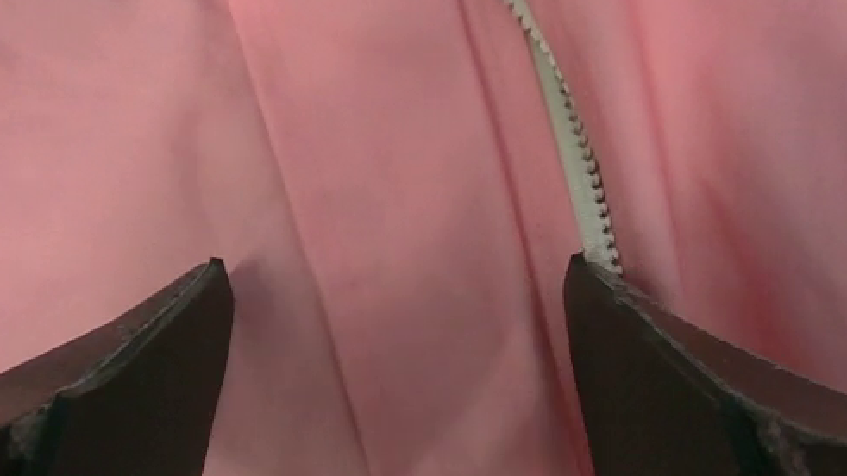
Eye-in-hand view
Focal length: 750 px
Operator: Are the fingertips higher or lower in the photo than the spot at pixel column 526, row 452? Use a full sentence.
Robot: The fingertips are higher in the photo.
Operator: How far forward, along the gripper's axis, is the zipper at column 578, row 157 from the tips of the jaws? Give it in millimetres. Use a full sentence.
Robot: The gripper's remaining advance to be level with the zipper at column 578, row 157 is 22 mm.
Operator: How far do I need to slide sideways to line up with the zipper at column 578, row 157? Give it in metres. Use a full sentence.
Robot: The arm's lateral step to align the jaws with the zipper at column 578, row 157 is 0.038 m right.
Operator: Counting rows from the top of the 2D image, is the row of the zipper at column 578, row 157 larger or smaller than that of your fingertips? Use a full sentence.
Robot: The row number is smaller for the zipper at column 578, row 157.
